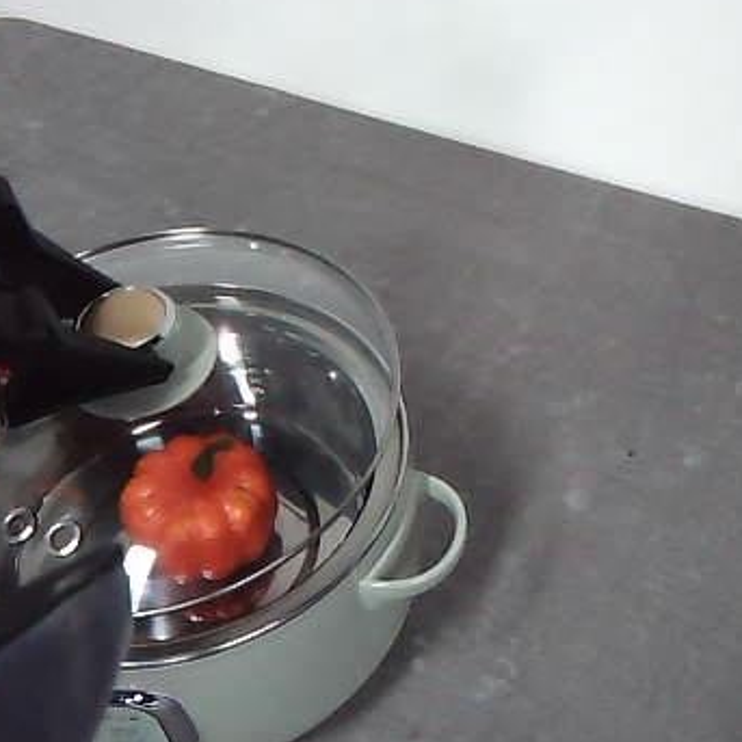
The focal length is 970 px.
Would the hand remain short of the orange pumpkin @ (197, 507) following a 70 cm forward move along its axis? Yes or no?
No.

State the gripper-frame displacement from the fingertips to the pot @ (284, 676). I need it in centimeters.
8.8 to the left, 21.9 down and 25.8 forward

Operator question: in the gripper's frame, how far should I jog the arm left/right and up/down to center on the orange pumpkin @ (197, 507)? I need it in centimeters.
14.1 to the left and 16.8 down

